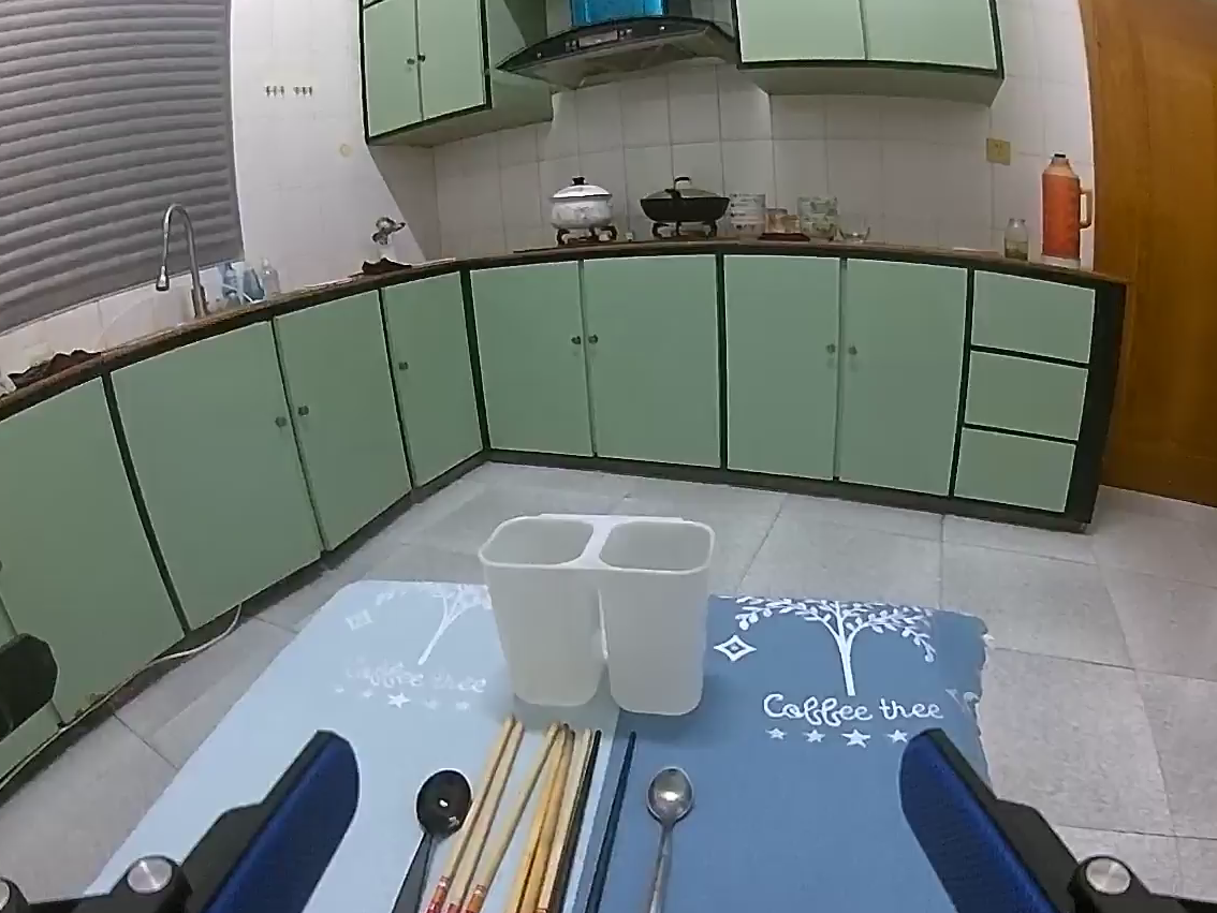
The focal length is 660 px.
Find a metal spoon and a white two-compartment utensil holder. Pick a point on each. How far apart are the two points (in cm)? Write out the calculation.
Metal spoon: at (672, 791), depth ~ 38.8 cm
White two-compartment utensil holder: at (583, 592), depth ~ 42.1 cm
Offset across the image ~ 13.4 cm
Depth offset = 42.1 - 38.8 = 3.3 cm
Straight-line distance = sqrt(offset across the image**2 + depth offset**2) = sqrt(13.4**2 + 3.3**2) = 13.8 cm
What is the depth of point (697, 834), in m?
0.364
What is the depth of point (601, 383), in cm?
215.3
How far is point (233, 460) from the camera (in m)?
1.437
